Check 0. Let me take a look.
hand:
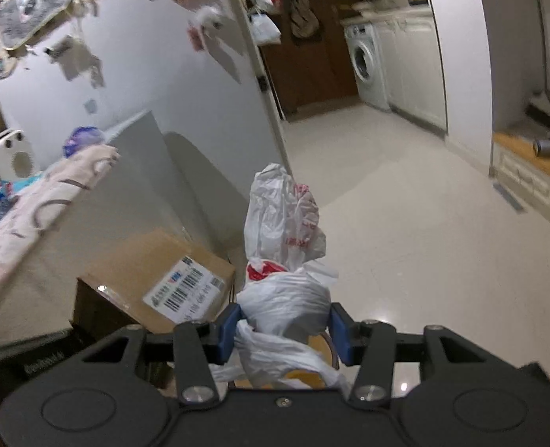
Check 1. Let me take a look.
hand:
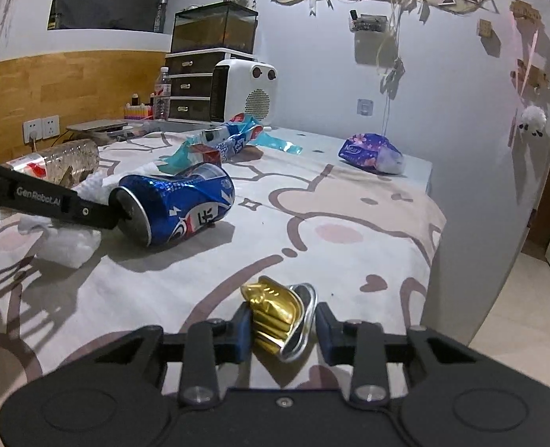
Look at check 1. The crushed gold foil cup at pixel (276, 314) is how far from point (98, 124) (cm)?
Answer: 114.6 cm
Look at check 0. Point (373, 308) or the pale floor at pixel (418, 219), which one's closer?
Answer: point (373, 308)
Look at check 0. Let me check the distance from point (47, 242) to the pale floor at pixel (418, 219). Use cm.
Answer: 129.3 cm
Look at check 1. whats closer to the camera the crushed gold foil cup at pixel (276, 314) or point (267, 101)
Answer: the crushed gold foil cup at pixel (276, 314)
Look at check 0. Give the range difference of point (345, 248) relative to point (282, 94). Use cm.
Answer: -180.5 cm
